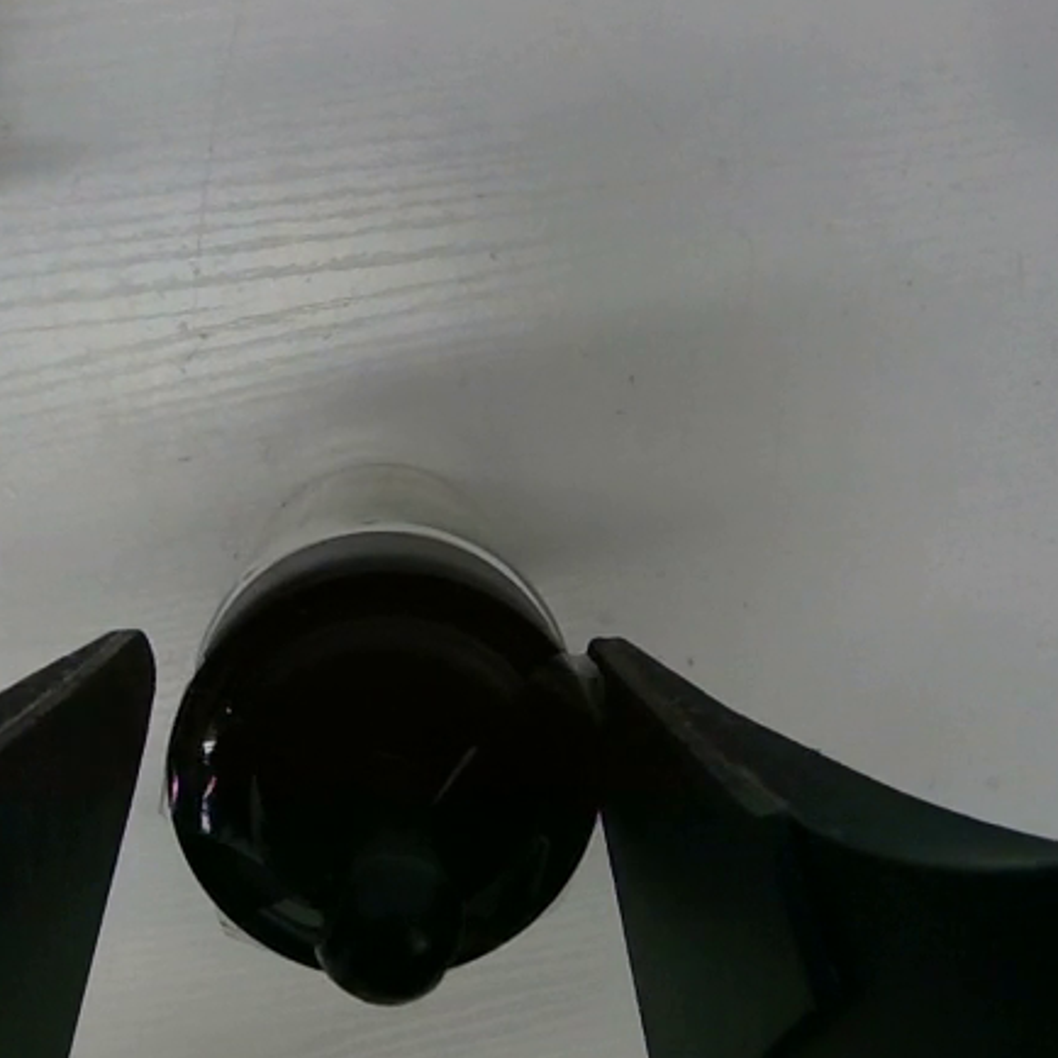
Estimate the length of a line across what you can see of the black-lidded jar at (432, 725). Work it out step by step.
True size ≈ 6.0 cm
Edges: (195, 875), (562, 644)
Apparent size = √((562 - 195)² + (875 - 644)²) = 434 px
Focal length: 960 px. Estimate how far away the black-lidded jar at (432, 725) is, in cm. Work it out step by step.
Depth = focal length · true size / apparent size = 960 · 6.0 / 434 = 13.3 cm
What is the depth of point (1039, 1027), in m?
0.048
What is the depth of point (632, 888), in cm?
12.0
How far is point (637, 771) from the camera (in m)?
0.118
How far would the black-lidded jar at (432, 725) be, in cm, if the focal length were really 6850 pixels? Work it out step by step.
Depth = focal length · true size / apparent size = 6850 · 6.0 / 434 = 94.7 cm
